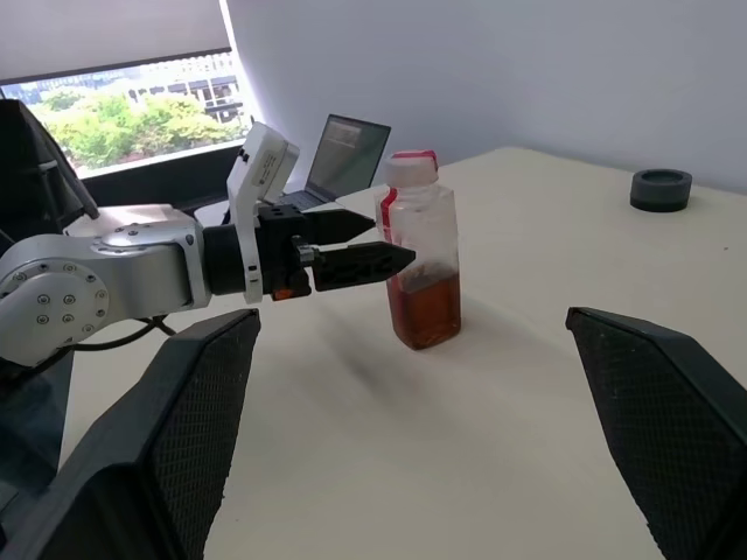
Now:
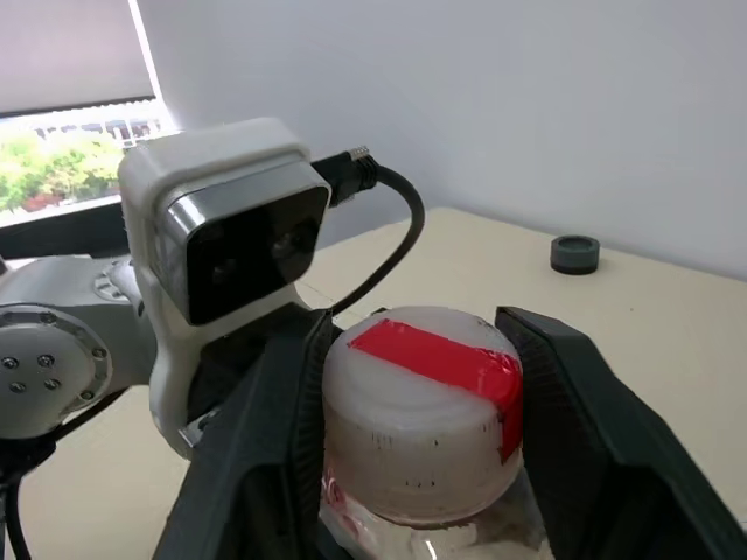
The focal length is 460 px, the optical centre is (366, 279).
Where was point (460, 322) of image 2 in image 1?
moved
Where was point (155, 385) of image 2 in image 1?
moved
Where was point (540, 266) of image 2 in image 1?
[619, 204]
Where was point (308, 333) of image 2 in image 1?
on the gripper
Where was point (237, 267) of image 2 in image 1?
moved
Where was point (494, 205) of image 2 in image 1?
[571, 144]
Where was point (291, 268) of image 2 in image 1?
moved
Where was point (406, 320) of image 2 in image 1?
moved
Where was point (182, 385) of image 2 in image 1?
moved
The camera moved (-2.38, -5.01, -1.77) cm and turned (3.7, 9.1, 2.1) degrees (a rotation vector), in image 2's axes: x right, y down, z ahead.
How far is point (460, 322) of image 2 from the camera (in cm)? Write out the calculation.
In image 1: it moved, so can't triangulate
Estimated depth ≈ 9.0 cm
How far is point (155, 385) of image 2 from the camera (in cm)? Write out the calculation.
In image 1: it moved, so can't triangulate
Estimated depth ≈ 15.5 cm
